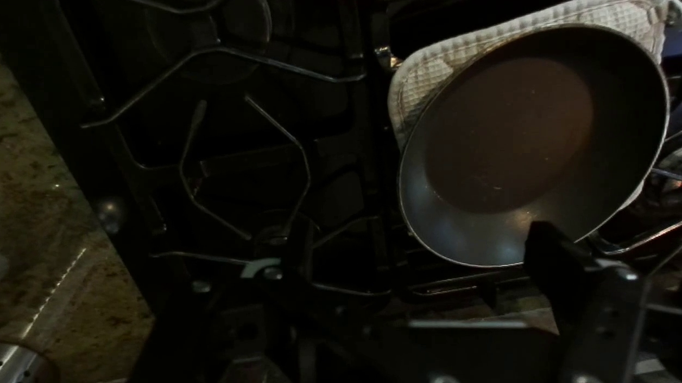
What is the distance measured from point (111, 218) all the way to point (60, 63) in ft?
0.515

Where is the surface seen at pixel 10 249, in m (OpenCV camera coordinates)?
(-0.351, 0.062, 0.426)

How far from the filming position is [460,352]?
0.282ft

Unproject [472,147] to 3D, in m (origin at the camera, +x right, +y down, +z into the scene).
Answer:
(0.108, -0.036, 0.326)

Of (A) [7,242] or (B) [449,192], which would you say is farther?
(A) [7,242]

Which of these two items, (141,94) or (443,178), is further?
(443,178)

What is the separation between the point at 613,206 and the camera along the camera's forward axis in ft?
1.118

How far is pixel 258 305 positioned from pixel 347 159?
273 mm

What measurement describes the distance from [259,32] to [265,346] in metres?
0.258

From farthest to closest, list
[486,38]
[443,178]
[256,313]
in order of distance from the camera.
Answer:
[443,178] > [486,38] > [256,313]

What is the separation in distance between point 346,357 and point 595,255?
44.9 cm

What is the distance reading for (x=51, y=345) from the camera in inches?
19.88

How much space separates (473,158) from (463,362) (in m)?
0.270

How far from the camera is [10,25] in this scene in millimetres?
310

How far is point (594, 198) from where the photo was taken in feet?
1.138

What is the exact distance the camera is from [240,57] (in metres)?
0.284

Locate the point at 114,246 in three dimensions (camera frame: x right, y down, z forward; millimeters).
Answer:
(-241, 59, 427)

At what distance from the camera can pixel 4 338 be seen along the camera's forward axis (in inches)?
19.42

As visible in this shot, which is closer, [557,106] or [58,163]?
[557,106]

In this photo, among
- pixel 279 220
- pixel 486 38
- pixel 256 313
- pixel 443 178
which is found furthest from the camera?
pixel 279 220

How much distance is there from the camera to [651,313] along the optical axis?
11.1cm

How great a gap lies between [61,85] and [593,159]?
448 millimetres

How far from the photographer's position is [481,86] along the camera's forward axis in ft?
0.988
